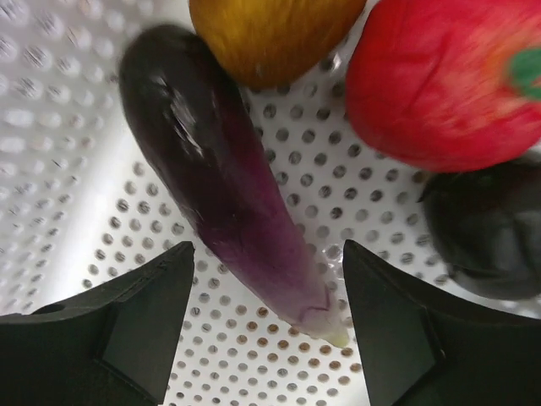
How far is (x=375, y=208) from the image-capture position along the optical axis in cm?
16.0

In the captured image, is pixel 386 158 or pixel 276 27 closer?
pixel 276 27

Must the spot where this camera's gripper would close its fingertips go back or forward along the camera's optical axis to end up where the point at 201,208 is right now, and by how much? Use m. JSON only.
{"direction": "back", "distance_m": 0.027}

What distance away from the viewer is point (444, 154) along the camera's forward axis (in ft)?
0.308

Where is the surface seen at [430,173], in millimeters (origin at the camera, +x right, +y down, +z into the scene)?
(73, -15, 151)

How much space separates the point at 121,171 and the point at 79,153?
0.072 ft

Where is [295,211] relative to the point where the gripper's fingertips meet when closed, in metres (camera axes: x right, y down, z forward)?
(0.014, -0.017, 0.017)

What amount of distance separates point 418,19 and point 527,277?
0.090 m

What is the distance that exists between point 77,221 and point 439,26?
185 millimetres

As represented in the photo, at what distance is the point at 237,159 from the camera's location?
4.69 inches

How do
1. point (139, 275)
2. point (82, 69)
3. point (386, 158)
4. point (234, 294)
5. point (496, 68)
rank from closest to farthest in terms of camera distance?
point (496, 68), point (139, 275), point (82, 69), point (386, 158), point (234, 294)

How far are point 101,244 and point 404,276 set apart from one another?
0.162 meters

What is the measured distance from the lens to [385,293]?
0.095m

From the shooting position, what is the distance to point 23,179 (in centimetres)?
13.5

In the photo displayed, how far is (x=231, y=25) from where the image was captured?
103 mm

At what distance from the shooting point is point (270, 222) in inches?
5.06

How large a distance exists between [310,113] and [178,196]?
70 mm

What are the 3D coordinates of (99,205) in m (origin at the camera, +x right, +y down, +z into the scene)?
(-0.093, 0.000, 0.179)

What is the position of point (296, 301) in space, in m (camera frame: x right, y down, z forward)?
(0.011, 0.041, 0.144)

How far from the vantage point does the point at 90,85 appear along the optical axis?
0.135 m

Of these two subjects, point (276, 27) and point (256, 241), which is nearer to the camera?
point (276, 27)

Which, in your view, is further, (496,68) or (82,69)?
(82,69)

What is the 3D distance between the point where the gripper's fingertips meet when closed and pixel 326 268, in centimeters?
4.1

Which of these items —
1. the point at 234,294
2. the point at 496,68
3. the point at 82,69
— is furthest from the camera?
the point at 234,294

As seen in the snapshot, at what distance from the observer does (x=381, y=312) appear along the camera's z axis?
9.7 centimetres

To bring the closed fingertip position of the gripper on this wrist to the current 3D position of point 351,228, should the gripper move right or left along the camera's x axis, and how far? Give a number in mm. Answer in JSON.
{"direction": "right", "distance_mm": 41}
